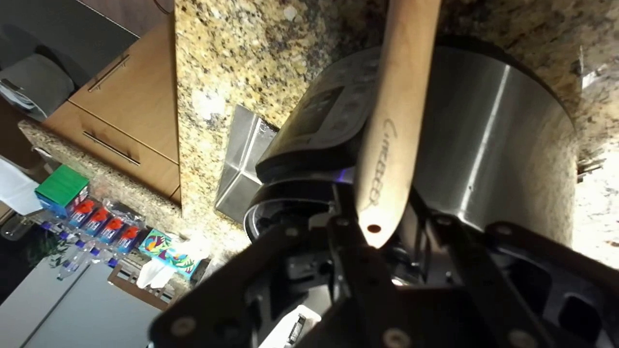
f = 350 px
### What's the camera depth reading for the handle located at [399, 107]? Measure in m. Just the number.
0.14

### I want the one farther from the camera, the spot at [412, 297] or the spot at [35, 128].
spot at [35, 128]

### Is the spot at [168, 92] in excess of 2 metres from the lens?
No.

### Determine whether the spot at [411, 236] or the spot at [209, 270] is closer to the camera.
spot at [411, 236]

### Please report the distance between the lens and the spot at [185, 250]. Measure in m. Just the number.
1.34

